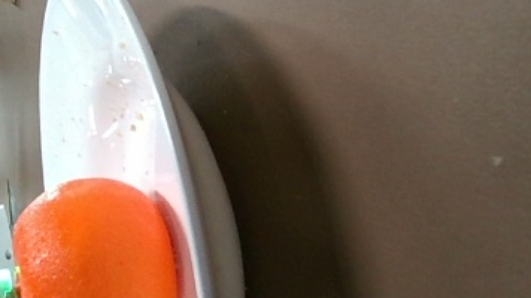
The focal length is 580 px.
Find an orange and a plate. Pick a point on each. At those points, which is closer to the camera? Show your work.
Orange: at (91, 240), depth ≈ 19.1 cm
Plate: at (115, 124), depth ≈ 26.1 cm
Compare the depths: 19.1 < 26.1
Closer to the camera: orange
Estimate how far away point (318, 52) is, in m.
0.149
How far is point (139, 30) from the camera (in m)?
0.157
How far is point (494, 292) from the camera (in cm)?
10.8
